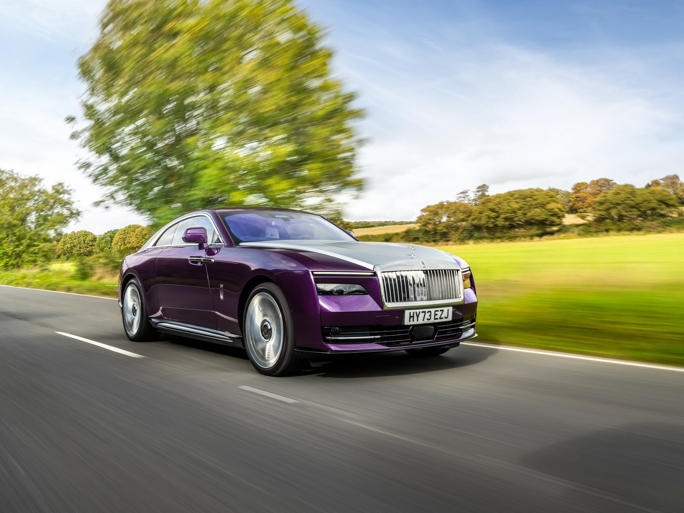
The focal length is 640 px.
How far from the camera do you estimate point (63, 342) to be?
8.09 m

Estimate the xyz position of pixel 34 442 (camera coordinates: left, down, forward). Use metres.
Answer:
(1.78, 1.08, 3.70)

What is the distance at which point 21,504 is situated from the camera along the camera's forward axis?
2.78 meters

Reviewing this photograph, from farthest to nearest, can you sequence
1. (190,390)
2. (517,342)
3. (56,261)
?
(56,261) > (517,342) > (190,390)

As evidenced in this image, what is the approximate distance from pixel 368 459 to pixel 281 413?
1097 millimetres

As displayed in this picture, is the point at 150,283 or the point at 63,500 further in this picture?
the point at 150,283

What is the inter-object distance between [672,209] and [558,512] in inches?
2377

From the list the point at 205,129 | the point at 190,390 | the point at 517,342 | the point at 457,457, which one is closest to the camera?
the point at 457,457

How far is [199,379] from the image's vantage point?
547cm

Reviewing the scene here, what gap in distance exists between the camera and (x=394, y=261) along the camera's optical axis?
5.32m

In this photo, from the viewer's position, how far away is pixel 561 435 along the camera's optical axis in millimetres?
3617

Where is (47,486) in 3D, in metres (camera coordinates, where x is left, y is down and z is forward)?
(1.37, 1.07, 2.99)

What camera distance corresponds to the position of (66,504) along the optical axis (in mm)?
2758

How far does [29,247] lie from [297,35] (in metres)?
46.9

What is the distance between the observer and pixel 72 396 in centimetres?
490

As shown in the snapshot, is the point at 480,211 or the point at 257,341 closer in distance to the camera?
the point at 257,341

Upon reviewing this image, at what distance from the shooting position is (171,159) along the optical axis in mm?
17688

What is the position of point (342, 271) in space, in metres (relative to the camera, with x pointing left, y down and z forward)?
(0.00, 0.12, 5.17)

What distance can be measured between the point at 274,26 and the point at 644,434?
15.9 meters

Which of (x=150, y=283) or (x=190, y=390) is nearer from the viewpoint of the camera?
(x=190, y=390)

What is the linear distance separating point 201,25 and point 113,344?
472 inches

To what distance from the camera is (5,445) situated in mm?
3656

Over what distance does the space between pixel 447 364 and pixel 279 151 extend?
437 inches
